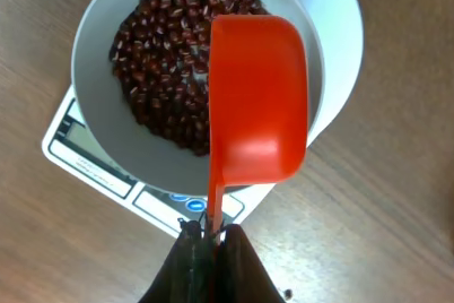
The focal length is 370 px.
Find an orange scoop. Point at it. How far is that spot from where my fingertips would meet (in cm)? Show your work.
Where the fingertips would meet: at (218, 241), depth ≈ 9.5 cm
Orange scoop: at (259, 72), depth ≈ 9.4 cm
Ahead = object depth - fingertip depth = 9.4 - 9.5 = -0.1 cm
Right of the fingertips ≈ 1.0 cm
Down from the fingertips ≈ -4.3 cm
Straight-line distance = sqrt(ahead^2 + right^2 + down^2) = sqrt((-0.1)^2 + 1.0^2 + (-4.3)^2) = 4.4 cm
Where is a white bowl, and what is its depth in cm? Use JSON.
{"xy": [166, 165], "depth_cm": 19.9}
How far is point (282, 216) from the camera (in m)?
0.288
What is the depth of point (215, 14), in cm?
19.3
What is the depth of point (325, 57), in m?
0.210
